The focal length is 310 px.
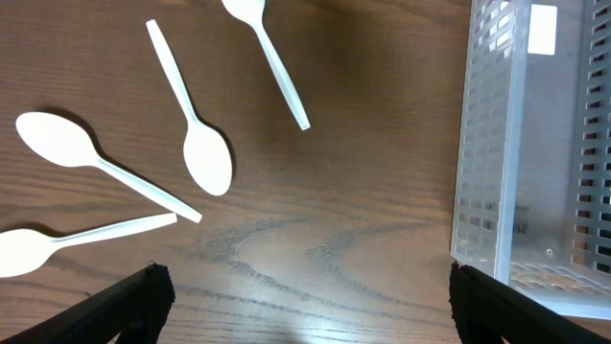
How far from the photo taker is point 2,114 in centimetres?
27.6

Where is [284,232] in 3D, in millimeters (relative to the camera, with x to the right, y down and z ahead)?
(-19, 54, 279)

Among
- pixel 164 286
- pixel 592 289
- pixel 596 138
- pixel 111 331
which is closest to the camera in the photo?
pixel 111 331

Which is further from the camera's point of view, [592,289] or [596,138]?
[596,138]

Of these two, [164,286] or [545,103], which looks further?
[545,103]

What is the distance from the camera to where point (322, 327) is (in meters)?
0.278

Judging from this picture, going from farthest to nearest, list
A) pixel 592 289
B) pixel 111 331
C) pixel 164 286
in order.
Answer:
1. pixel 592 289
2. pixel 164 286
3. pixel 111 331

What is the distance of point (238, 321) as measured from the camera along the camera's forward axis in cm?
27.7

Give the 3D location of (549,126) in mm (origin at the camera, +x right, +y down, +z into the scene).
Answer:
(224, -42, 281)

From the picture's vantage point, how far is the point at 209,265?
0.277 metres

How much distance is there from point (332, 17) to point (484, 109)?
0.153 metres

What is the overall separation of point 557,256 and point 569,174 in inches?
2.98

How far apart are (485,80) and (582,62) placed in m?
0.121

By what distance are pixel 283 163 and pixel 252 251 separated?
0.273 ft

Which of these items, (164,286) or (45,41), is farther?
(45,41)

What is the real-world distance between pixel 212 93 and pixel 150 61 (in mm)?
63

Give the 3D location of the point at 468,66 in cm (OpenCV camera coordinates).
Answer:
(14.8, -9.6, 27.9)

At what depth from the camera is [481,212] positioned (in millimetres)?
229

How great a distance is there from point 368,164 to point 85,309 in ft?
0.794

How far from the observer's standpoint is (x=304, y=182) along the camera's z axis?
0.279m

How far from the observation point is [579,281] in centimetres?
24.7

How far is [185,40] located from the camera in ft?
0.917

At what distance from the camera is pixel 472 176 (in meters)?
0.251
